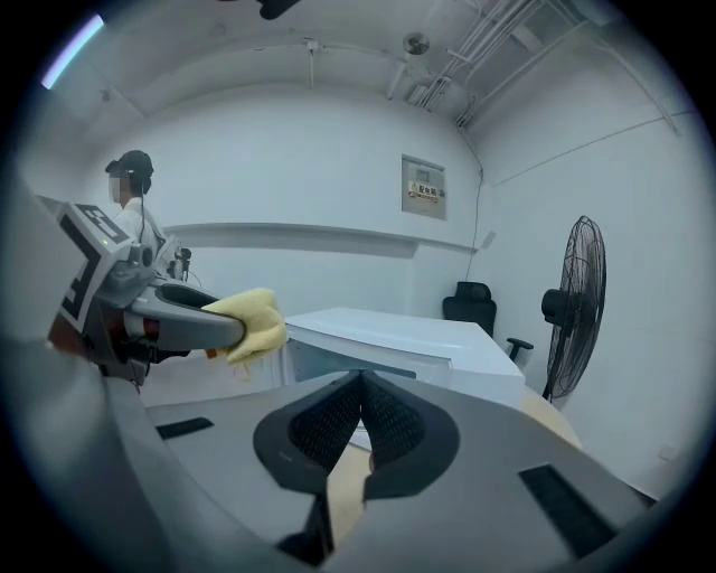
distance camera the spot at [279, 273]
approx. 1169 millimetres

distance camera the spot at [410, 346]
approx. 241 millimetres

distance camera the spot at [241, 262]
approx. 1097 millimetres

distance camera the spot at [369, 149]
approx. 1114 millimetres

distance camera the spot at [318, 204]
approx. 1071 millimetres

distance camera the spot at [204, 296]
approx. 151 millimetres

